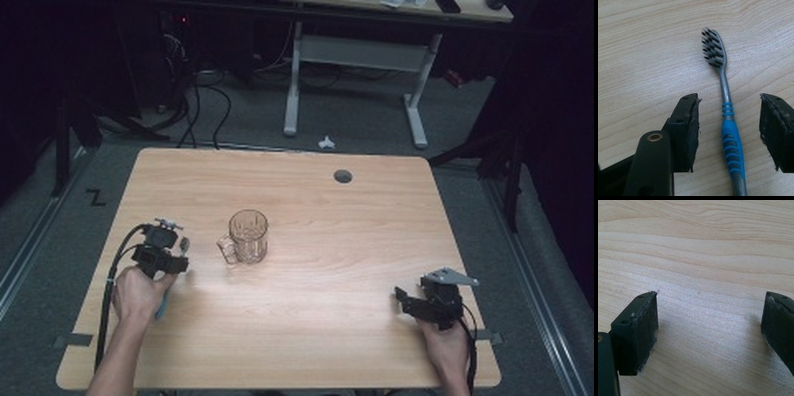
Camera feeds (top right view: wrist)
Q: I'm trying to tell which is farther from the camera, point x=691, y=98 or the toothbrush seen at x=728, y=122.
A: toothbrush seen at x=728, y=122
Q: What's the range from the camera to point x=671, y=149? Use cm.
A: 6.5
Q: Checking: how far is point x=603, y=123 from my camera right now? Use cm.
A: 14.4
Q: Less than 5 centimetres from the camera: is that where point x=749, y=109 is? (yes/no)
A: No
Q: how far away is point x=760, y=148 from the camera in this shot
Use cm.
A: 12.0
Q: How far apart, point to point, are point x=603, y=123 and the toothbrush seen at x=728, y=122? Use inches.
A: 3.8
